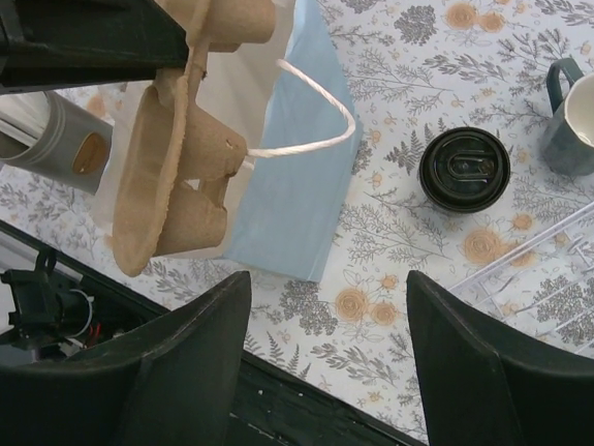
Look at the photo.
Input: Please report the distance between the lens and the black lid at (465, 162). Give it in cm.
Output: 40.3 cm
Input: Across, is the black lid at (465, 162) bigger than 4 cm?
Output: yes
